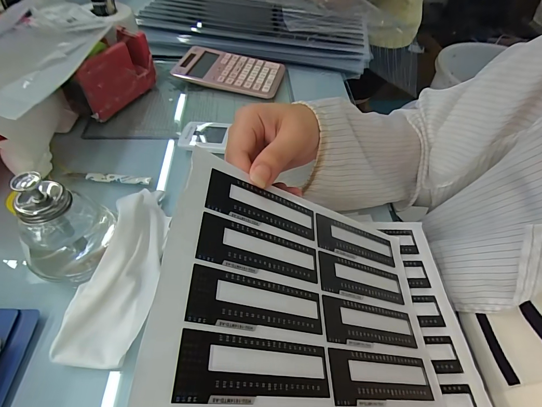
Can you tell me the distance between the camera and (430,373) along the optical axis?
0.210m

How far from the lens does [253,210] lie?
0.196 metres

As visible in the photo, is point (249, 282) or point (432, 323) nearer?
point (249, 282)

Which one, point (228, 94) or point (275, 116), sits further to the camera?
point (228, 94)

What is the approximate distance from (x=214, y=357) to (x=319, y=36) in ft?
1.956

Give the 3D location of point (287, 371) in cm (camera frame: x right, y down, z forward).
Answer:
(0.9, 8.9, 15.5)

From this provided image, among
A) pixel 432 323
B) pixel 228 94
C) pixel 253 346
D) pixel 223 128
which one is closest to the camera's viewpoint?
pixel 253 346

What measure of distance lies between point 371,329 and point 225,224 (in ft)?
0.413

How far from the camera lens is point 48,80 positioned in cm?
31.0

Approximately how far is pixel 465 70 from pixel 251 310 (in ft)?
4.633

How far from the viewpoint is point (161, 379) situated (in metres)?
0.123

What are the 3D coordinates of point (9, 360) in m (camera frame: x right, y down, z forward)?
(-0.213, 0.127, 0.237)

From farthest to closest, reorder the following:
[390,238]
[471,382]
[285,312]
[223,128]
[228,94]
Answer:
[228,94] → [223,128] → [390,238] → [471,382] → [285,312]

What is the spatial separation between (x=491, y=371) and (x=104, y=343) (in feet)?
1.033

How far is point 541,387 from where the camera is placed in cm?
20.5

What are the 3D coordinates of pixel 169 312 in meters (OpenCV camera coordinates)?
(-0.048, 0.052, 0.139)

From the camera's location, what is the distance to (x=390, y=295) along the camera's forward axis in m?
0.234

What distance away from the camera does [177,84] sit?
49.5cm

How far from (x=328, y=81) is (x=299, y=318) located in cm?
49.0

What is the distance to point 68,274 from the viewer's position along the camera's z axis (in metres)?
0.269

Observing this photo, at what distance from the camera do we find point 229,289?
0.528ft

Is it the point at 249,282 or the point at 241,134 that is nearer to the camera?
the point at 249,282

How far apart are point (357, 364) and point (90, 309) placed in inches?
8.58
